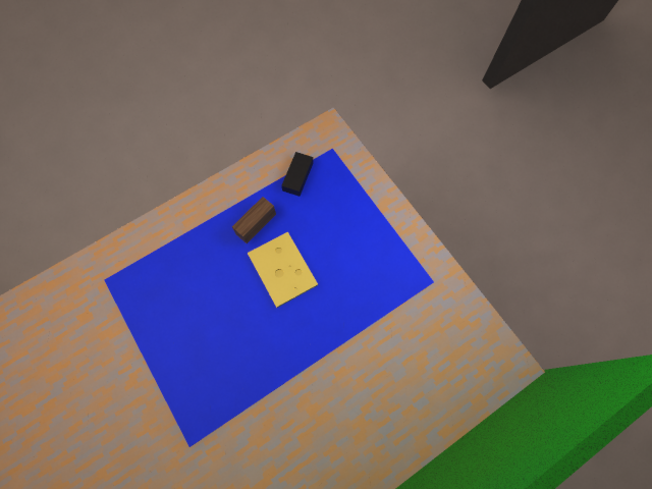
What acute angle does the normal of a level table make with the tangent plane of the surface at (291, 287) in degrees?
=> 89
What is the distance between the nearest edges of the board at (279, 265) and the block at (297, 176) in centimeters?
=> 10.0
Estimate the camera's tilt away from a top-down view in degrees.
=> 19
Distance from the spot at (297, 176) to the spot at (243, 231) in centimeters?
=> 19.4
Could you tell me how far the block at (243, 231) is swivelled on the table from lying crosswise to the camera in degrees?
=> 49
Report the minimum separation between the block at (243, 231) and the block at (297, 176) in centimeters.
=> 5.6
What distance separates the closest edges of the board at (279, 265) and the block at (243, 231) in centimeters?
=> 2.4
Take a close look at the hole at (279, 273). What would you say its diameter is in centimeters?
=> 2.0
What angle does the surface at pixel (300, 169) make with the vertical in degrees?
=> 90
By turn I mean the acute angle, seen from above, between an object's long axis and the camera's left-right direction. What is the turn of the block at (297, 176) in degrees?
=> 71
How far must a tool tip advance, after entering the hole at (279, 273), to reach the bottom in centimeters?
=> 0.6
